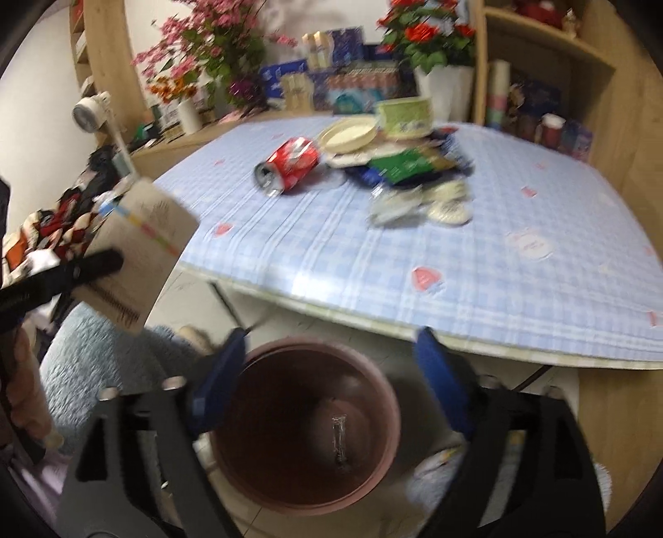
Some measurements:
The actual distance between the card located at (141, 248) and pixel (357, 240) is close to 0.207 metres.
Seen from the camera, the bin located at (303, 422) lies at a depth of 0.480 metres.
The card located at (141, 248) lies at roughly 0.152 metres from the camera.
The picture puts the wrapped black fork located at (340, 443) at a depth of 0.453 metres.
